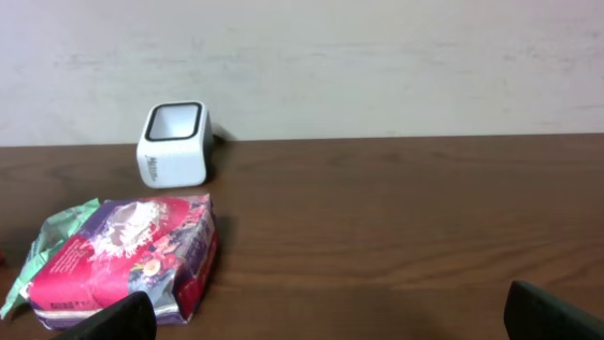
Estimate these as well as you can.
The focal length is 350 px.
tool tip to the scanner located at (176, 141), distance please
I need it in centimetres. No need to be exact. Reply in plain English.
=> The gap between the jaw tips and the scanner located at (176, 141) is about 43 centimetres.
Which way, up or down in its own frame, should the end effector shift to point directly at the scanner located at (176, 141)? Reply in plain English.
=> For pointing at the scanner located at (176, 141), the required vertical shift in the gripper frame is down.
